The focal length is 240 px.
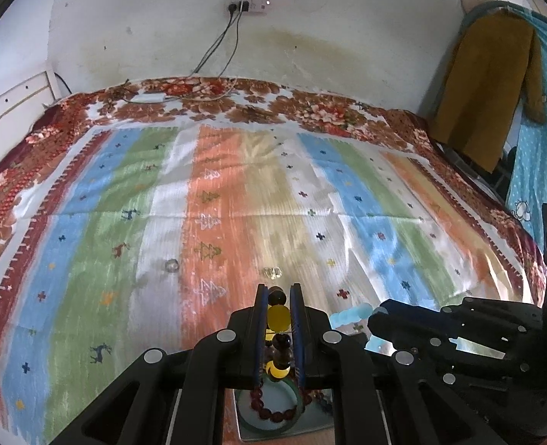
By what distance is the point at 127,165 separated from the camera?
1.507 feet

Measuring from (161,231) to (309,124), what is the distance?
0.670m

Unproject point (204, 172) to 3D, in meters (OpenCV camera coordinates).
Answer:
(-0.147, -0.108, 0.484)

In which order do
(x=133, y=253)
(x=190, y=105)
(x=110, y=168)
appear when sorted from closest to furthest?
1. (x=133, y=253)
2. (x=110, y=168)
3. (x=190, y=105)

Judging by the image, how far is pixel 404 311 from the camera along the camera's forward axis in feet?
0.416

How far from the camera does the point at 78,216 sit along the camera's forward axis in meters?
0.323

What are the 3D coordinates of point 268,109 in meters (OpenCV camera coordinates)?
(-0.022, -0.432, 0.832)

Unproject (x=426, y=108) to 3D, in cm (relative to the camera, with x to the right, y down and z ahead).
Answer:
(94.1, -72.5, 111.9)

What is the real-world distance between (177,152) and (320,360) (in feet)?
1.854

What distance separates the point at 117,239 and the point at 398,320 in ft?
1.240

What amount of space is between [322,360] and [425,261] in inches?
18.33

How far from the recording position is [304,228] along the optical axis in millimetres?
412

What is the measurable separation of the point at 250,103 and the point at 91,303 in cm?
84.2

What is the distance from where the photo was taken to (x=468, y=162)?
883mm

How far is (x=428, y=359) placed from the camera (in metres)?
0.086

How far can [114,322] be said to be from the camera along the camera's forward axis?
0.220 metres

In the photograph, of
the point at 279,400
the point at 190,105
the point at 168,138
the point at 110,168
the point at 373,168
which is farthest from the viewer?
the point at 190,105

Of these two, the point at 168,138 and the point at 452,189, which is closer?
the point at 168,138

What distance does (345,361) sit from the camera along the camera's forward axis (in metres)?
0.062

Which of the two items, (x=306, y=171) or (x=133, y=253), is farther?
(x=306, y=171)

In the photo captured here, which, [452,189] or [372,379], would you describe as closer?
[372,379]

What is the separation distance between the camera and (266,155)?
59.1 cm

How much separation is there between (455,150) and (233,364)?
134.6 cm
